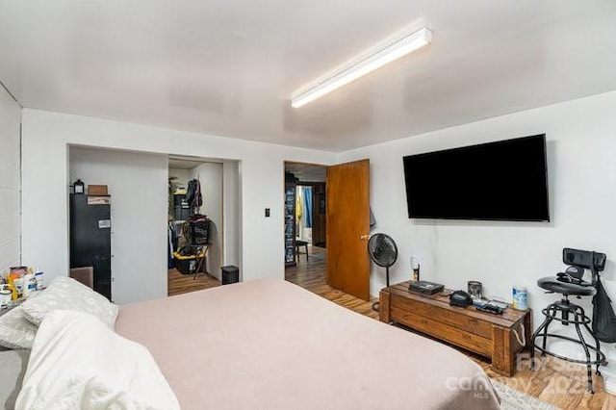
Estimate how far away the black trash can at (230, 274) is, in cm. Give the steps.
Opposite edges: (230, 265), (230, 284)
Actual span ~ 25.8 cm
Apparent span = 284 - 265 = 19 px
Focal length ~ 290 px
Depth = focal length * actual span / apparent span = 290 * 25.8 / 19 = 393.8 cm
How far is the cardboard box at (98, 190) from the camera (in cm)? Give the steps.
Opposite edges: (86, 190), (108, 190)
Actual span ~ 24.5 cm
Apparent span = 108 - 86 = 22 px
Depth = focal length * actual span / apparent span = 290 * 24.5 / 22 = 323.0 cm
